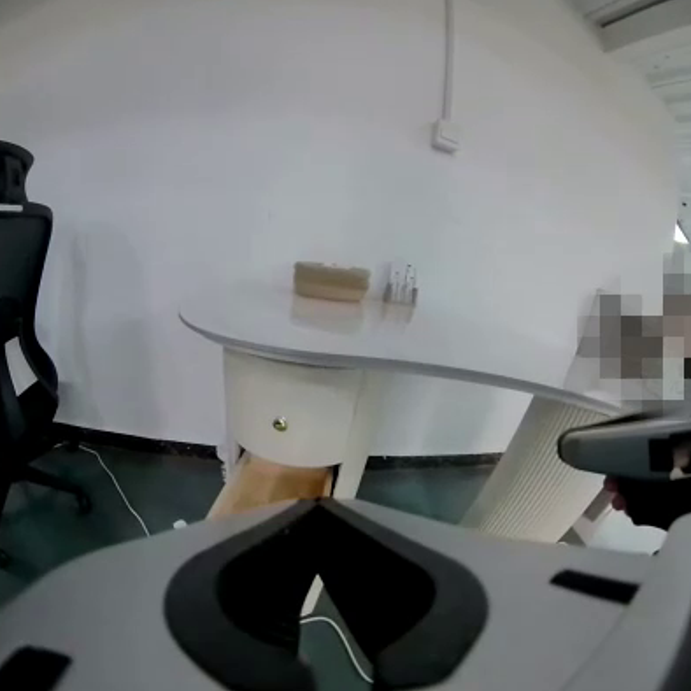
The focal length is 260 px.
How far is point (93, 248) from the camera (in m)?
0.68
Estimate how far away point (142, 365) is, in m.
0.88
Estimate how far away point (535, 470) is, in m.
0.54
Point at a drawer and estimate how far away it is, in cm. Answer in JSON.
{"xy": [288, 413], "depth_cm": 44.3}
